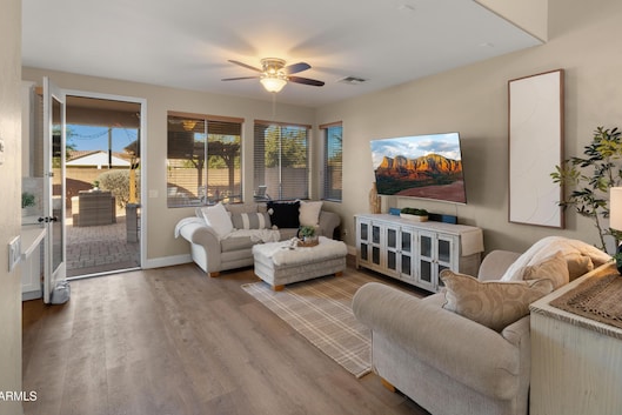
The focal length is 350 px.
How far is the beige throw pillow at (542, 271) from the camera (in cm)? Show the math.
Endpoints: (523, 279), (566, 258)
Physical size ≈ 26.6 cm
Apparent size = sqrt((566 - 523)^2 + (279 - 258)^2) = 48 px
Depth = focal length * physical size / apparent size = 350 * 26.6 / 48 = 194.0 cm
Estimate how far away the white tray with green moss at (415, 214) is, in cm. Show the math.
Endpoints: (400, 212), (428, 216)
Physical size ≈ 37.6 cm
Apparent size = sqrt((428 - 400)^2 + (216 - 212)^2) = 28 px
Depth = focal length * physical size / apparent size = 350 * 37.6 / 28 = 470.0 cm
